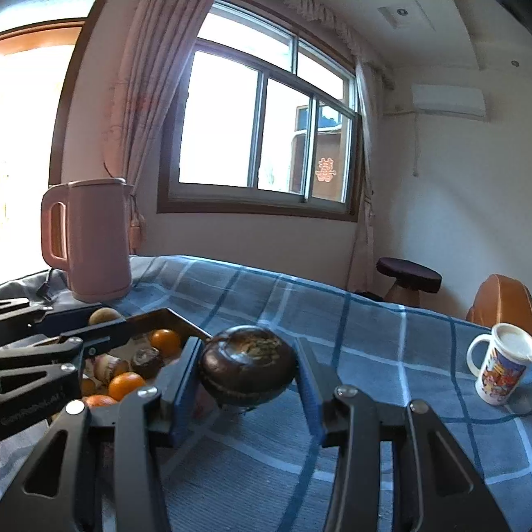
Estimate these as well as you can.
A grasp on the dark purple-brown round fruit requires a jaw opening of about 0.04 m.
The bench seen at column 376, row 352 and the dark purple-brown round fruit seen at column 249, row 370 are 0.32 m apart.
